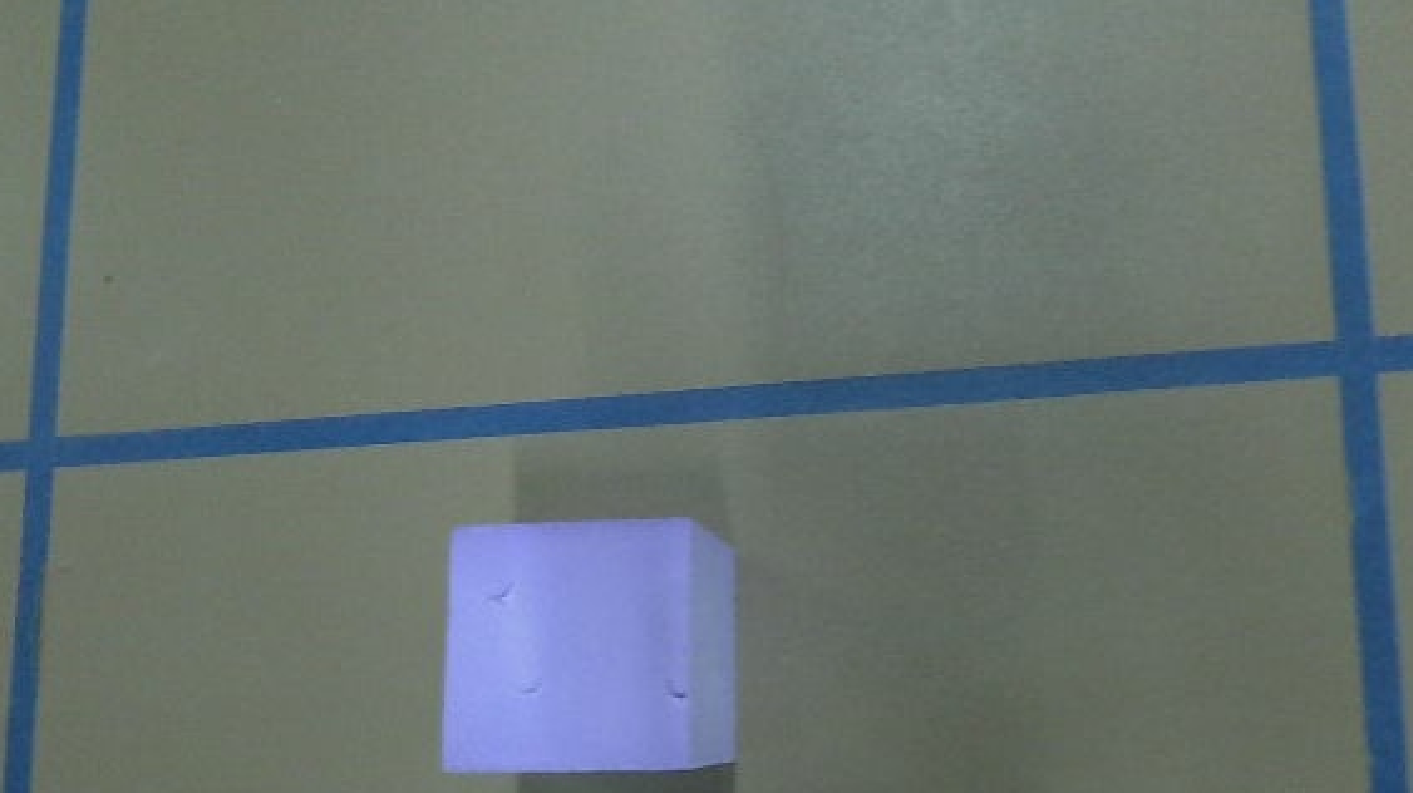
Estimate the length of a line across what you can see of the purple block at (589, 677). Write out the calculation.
True span: about 6.1 cm
Endpoints: (589, 520), (589, 774)
Span in the image = 774 - 520 = 254 px
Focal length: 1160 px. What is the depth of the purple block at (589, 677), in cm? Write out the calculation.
Distance from the camera = focal length * true span / span in the image = 1160 * 6.1 / 254 = 27.9 cm
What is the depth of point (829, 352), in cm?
34.0
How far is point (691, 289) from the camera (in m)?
0.349
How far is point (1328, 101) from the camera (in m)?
0.328
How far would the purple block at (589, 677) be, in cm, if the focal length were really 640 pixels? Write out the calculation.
Distance from the camera = focal length * true span / span in the image = 640 * 6.1 / 254 = 15.4 cm
